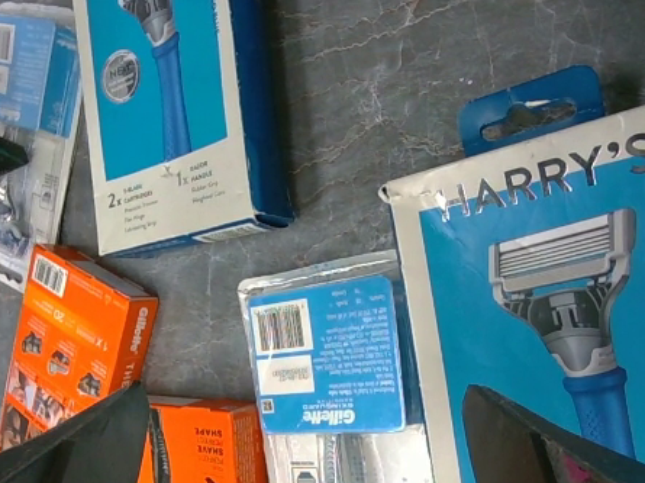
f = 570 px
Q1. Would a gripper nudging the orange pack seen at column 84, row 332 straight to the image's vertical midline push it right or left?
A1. right

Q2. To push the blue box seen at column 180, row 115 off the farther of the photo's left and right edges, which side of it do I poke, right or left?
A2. left

